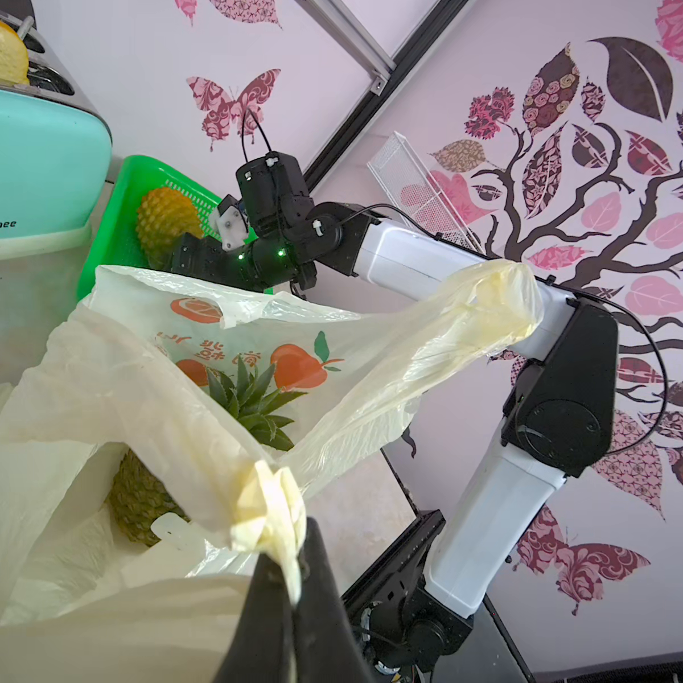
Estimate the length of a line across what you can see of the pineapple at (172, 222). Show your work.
Real size ≈ 9.6 cm
Edges: (138, 238), (196, 211)
Apparent size = √((196 − 138)² + (238 − 211)²) = 64 px
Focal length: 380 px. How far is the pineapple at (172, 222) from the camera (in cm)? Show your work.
Distance = focal length × real size ÷ apparent size = 380 × 9.6 ÷ 64 = 57.0 cm
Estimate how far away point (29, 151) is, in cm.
37.9
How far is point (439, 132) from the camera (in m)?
0.758
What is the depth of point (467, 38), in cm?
72.4
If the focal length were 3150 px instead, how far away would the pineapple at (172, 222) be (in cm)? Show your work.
Distance = focal length × real size ÷ apparent size = 3150 × 9.6 ÷ 64 = 472.5 cm
